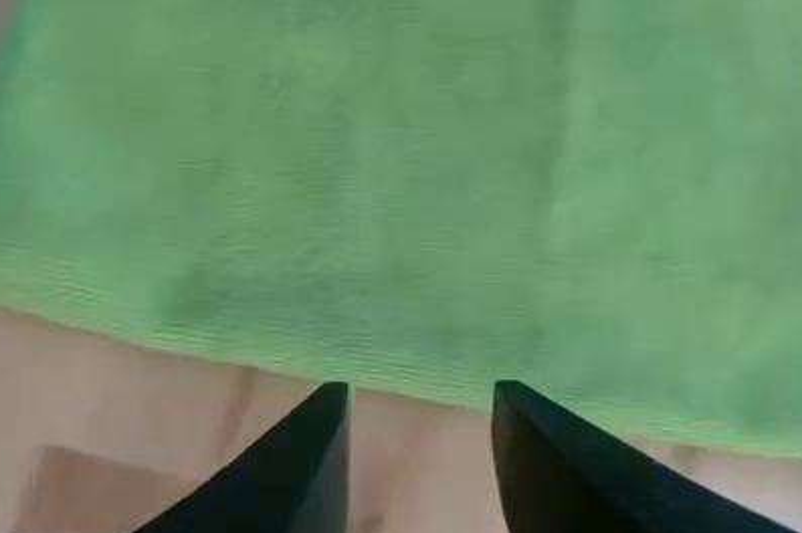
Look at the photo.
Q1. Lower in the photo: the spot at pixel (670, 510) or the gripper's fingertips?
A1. the spot at pixel (670, 510)

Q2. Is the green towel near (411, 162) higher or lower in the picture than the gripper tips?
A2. higher

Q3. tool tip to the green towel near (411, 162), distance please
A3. 8.1 cm

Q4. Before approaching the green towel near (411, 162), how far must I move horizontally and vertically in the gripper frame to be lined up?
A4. right 0.3 cm, up 2.9 cm

